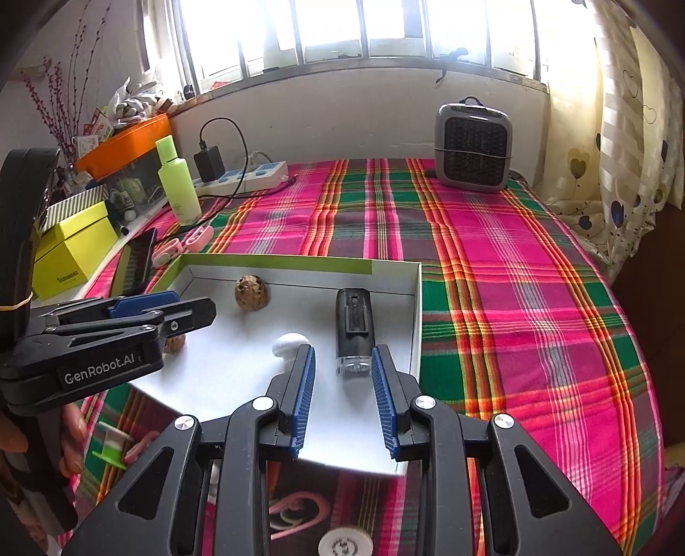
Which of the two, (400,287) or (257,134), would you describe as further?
(257,134)

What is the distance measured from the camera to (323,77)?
433mm

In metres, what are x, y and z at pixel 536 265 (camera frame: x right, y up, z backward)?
(0.209, 0.023, -0.224)

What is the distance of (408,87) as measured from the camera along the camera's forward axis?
0.428m

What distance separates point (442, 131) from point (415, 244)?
0.626ft

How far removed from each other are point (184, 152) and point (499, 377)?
2.623 feet

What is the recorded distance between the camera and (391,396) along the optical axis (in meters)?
0.082

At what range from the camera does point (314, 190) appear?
391 millimetres

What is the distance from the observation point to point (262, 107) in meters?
0.486

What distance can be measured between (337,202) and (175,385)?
299 mm

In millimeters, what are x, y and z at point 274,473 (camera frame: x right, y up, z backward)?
(-40, -113, -128)

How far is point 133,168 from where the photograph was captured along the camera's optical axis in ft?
1.370

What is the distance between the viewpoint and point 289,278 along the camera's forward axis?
0.232 metres

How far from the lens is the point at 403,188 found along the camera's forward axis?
0.369 metres

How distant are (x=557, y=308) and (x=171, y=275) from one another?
382mm

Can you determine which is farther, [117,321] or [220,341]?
[220,341]

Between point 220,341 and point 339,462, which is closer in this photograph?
point 339,462
